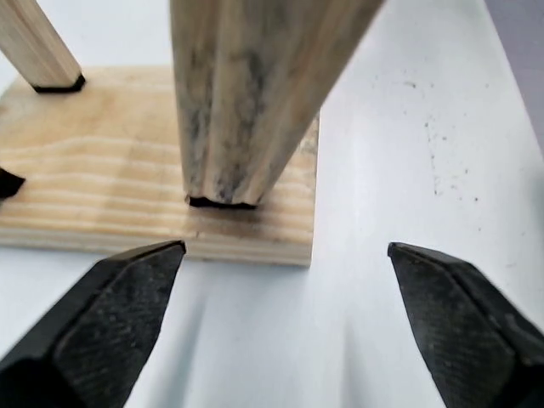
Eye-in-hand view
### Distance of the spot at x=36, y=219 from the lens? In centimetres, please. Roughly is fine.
~13 cm

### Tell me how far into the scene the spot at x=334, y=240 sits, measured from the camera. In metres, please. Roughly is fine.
~0.15 m

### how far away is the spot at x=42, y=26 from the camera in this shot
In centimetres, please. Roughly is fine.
~15 cm

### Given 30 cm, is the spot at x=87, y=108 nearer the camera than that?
yes

